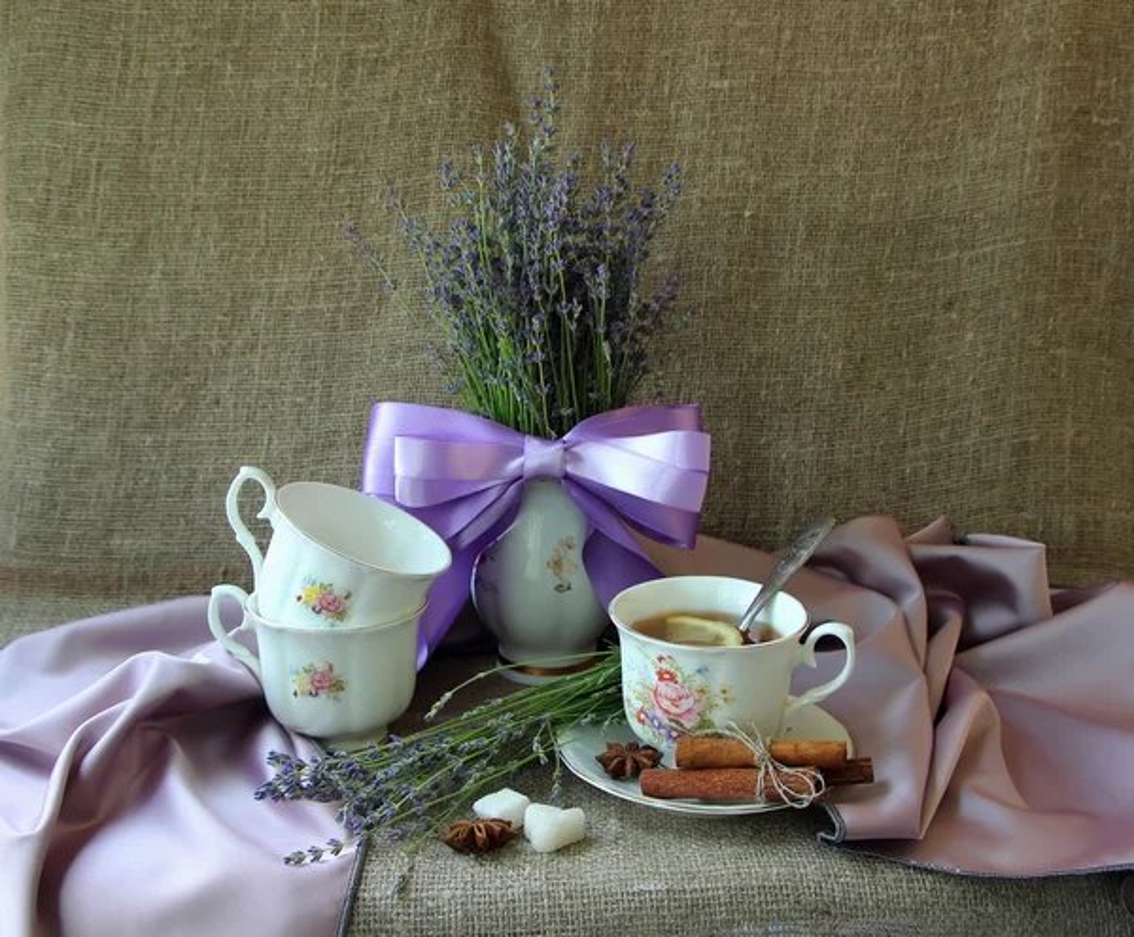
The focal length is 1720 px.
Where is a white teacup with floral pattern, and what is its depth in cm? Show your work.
Location: (715, 669)
Edges: (622, 662), (853, 662)
Size in pixels = 853 − 622 = 231 px
True size ≈ 10.3 cm
Depth = focal length × true size ÷ size in pixels = 1720 × 10.3 ÷ 231 = 76.7 cm
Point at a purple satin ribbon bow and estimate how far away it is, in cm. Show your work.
Location: (505, 459)
Edges: (361, 486), (705, 486)
Size in pixels = 705 − 361 = 344 px
True size ≈ 17.3 cm
Depth = focal length × true size ÷ size in pixels = 1720 × 17.3 ÷ 344 = 86.5 cm
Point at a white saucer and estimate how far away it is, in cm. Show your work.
Location: (618, 732)
Edges: (569, 769), (849, 750)
Size in pixels = √((849 − 569)² + (769 − 750)²) = 281 px
True size ≈ 13.0 cm
Depth = focal length × true size ÷ size in pixels = 1720 × 13.0 ÷ 281 = 79.6 cm
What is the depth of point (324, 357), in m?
1.043
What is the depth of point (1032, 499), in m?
1.026
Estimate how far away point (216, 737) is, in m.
0.818
